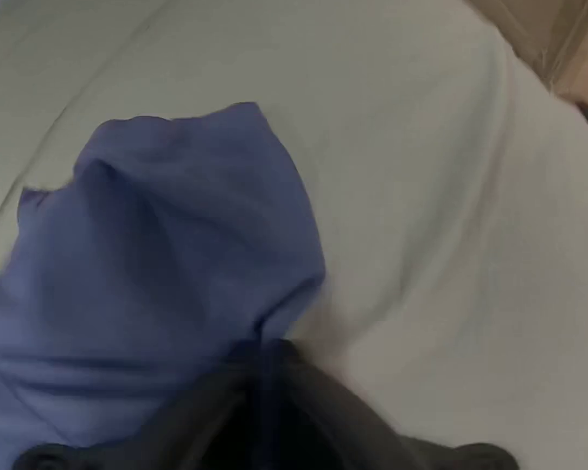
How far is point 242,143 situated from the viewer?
0.478ft

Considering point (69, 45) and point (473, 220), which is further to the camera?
point (69, 45)

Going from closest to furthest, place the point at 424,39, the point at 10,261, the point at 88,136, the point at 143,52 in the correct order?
the point at 10,261 → the point at 88,136 → the point at 143,52 → the point at 424,39

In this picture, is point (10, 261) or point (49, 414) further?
point (10, 261)

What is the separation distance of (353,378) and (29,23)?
510mm

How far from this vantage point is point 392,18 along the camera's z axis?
8.53 inches

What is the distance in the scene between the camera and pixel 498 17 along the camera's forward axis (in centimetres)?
25.1

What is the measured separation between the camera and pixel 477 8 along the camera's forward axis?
275mm

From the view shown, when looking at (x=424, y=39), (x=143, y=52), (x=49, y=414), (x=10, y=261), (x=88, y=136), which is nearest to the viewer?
(x=49, y=414)

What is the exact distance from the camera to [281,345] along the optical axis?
112mm

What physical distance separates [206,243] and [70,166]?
9.8 centimetres

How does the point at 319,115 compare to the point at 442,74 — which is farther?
the point at 442,74

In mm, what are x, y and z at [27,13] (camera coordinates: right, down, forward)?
(-388, -328, 254)

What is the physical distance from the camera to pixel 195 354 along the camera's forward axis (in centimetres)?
11.0

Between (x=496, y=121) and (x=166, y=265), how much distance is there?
0.218 m

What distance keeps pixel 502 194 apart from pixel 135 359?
0.200 metres

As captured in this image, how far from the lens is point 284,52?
0.184 m

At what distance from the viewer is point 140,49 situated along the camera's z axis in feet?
0.611

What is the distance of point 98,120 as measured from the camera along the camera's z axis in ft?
0.507

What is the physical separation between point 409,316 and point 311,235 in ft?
0.178

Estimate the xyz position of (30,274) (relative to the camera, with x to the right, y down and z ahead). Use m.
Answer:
(-0.125, 0.021, 0.111)

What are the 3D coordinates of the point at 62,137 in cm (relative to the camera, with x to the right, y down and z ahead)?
(-14.3, -6.0, 14.9)

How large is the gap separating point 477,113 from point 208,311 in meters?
0.200
